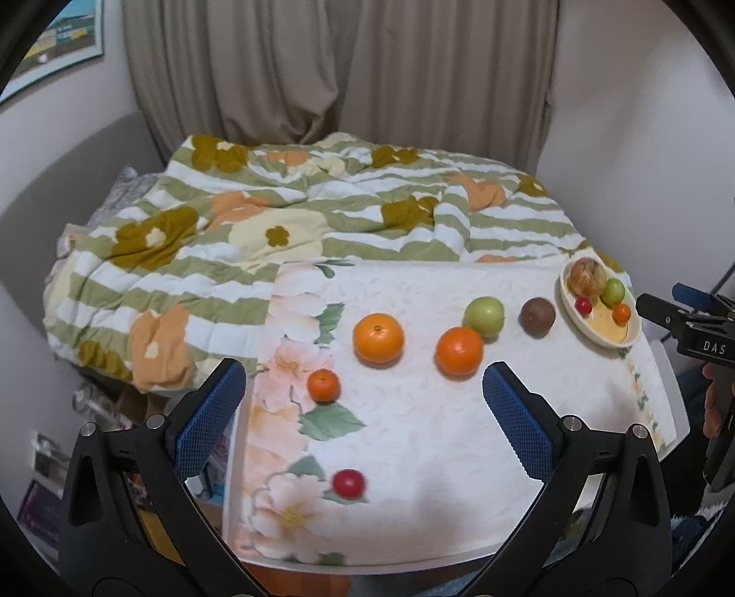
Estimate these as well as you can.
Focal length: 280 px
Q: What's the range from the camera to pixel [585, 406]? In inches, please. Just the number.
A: 10.6
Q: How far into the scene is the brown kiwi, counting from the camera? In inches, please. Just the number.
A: 13.2
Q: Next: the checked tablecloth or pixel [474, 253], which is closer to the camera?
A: not in frame
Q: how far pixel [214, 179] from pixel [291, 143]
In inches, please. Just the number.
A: 21.4
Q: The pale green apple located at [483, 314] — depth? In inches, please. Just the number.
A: 12.9
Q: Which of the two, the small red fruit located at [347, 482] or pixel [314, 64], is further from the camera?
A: pixel [314, 64]
